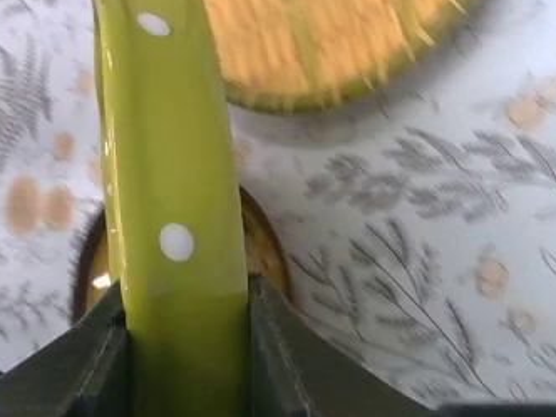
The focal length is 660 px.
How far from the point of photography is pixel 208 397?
118 millimetres

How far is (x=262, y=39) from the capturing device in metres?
0.304

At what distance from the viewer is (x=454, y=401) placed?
0.847ft

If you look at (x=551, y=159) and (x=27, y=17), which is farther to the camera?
(x=27, y=17)

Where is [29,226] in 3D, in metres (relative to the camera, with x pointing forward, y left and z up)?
(0.422, 0.165, -0.012)

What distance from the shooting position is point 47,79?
42.2 centimetres

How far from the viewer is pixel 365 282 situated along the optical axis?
282 millimetres

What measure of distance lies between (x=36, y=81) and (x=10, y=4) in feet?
0.238

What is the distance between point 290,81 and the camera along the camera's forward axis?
28.9 cm

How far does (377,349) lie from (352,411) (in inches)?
8.13

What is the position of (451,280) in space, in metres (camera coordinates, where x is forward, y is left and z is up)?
(0.262, -0.066, -0.028)

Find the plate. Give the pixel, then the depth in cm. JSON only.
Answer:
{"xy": [176, 230], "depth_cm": 11.5}

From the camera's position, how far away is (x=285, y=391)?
3.29 inches

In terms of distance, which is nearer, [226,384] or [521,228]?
[226,384]

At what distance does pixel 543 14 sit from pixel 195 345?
0.198 metres

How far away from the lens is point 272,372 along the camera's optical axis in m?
0.091

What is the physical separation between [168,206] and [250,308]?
0.082ft

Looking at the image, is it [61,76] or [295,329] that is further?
[61,76]
